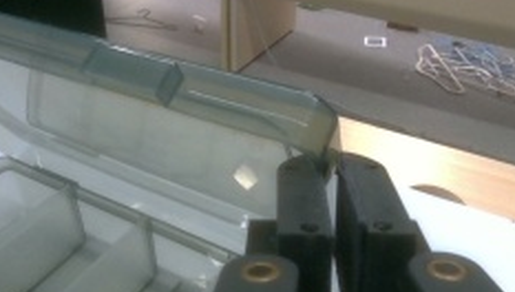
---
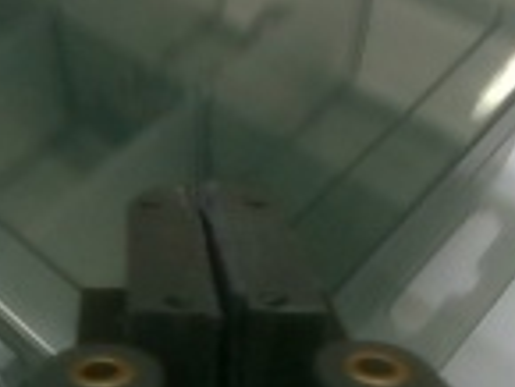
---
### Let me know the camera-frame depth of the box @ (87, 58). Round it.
0.20 m

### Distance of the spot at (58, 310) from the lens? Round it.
0.12 m

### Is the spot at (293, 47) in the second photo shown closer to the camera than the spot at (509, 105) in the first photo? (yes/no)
yes

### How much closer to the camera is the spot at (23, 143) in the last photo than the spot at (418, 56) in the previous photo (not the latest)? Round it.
1.96 m

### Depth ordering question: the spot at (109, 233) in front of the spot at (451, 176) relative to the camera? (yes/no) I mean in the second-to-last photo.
yes

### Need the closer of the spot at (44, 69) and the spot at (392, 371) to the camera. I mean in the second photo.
the spot at (392, 371)

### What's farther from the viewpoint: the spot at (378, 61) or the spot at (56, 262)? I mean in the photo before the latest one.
the spot at (378, 61)

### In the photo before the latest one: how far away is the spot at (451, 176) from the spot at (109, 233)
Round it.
0.25 m

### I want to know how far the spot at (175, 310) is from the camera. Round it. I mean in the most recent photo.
0.08 m

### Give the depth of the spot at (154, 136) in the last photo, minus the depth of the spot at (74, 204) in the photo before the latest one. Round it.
-0.09 m

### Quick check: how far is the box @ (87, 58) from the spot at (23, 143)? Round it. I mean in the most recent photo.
0.03 m

